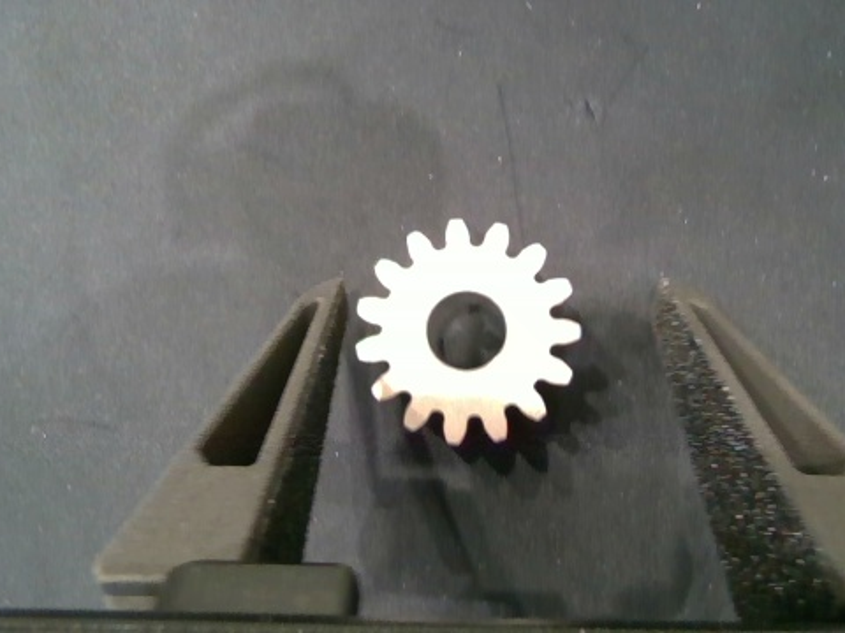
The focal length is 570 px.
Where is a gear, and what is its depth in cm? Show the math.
Pixel: (469, 269)
Opposite edges: (383, 329), (580, 337)
Apparent size = sqrt((580 - 383)^2 + (337 - 329)^2) = 197 px
Actual size ≈ 3.6 cm
Depth = focal length * actual size / apparent size = 570 * 3.6 / 197 = 10.4 cm
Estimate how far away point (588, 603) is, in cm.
12.5
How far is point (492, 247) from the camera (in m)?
0.11
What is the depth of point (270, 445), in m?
0.08
